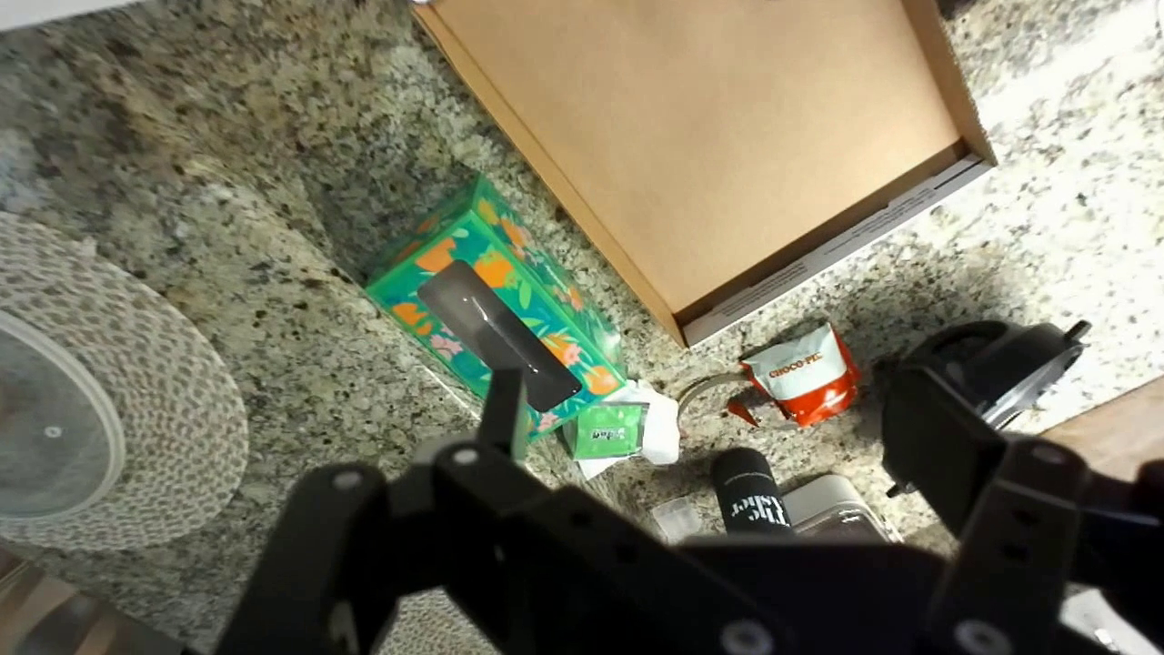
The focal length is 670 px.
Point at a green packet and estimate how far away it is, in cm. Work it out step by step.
Pixel: (609, 431)
Opposite edges: (565, 432), (644, 427)
Size in the image = √((644 − 565)² + (432 − 427)²) = 79 px
Physical size ≈ 8.8 cm
Distance = focal length × physical size ÷ size in the image = 670 × 8.8 ÷ 79 = 74.6 cm
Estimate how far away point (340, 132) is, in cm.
58.6
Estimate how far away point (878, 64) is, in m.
0.571
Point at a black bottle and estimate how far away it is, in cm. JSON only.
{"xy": [748, 491], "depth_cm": 76.2}
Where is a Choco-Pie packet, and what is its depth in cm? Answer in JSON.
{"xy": [806, 374], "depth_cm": 70.0}
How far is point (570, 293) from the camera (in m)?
0.642
